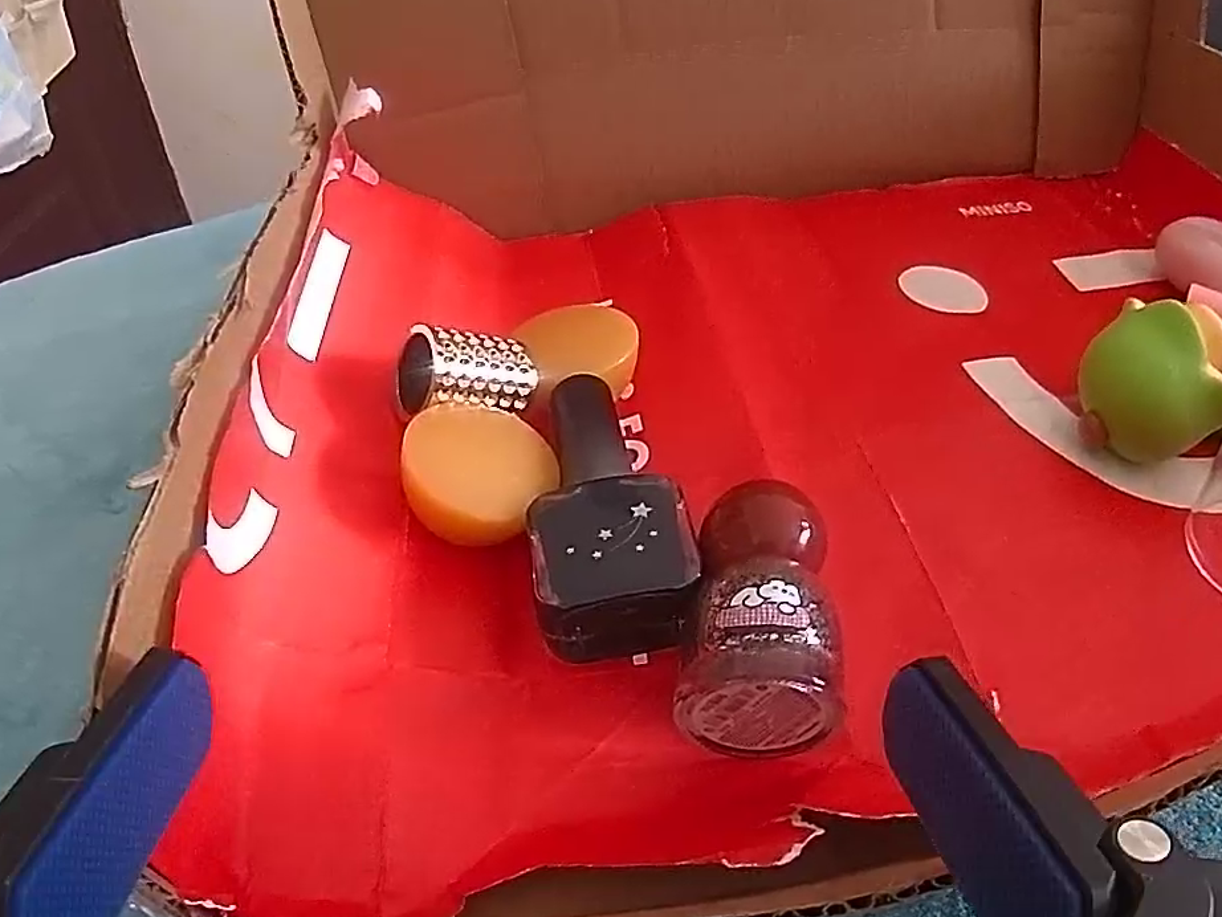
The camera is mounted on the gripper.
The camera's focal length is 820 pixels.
Reading the photo row by row from the top, which of the glittery nail polish bottle at x=760, y=685 or the black bottle at x=612, y=542 would you reach first? The black bottle
If pixel rows were numbered from the bottom of the photo upward, which of the glittery nail polish bottle at x=760, y=685 or the black bottle at x=612, y=542 would sit on a higher-numbered row? The black bottle
